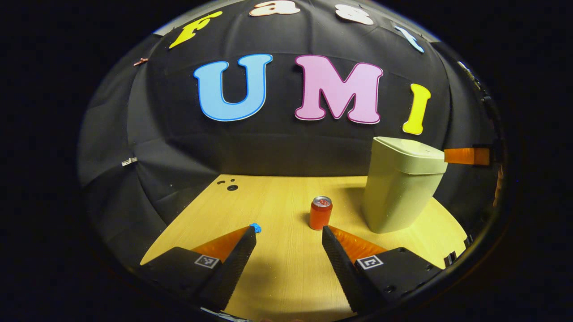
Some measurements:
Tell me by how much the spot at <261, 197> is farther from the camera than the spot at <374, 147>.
about 20.9 cm

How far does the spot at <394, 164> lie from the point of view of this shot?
about 24.3 cm

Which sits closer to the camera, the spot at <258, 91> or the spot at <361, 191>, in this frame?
the spot at <258, 91>

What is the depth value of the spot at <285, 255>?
about 29.8 cm

